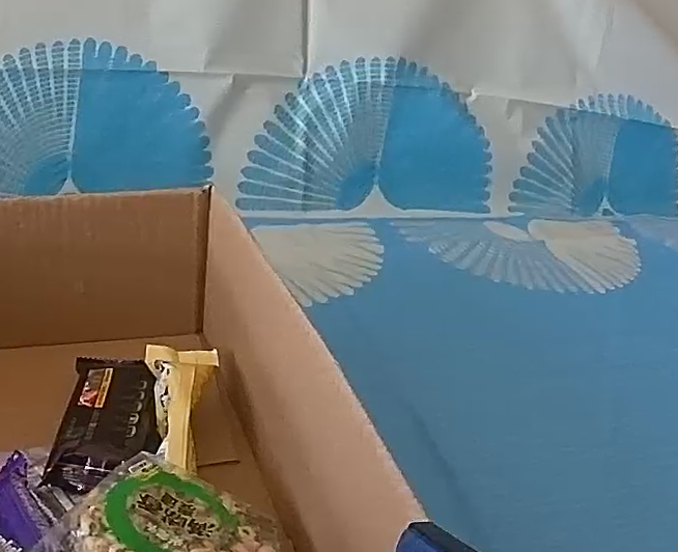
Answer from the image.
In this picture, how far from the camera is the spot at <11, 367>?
The distance between the lens and the spot at <11, 367> is 441 mm.
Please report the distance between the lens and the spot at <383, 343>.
The spot at <383, 343> sits 573 mm from the camera.
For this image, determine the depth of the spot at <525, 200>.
The camera depth at the spot at <525, 200> is 842 mm.
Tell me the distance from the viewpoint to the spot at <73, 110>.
The spot at <73, 110> has a depth from the camera of 651 mm.
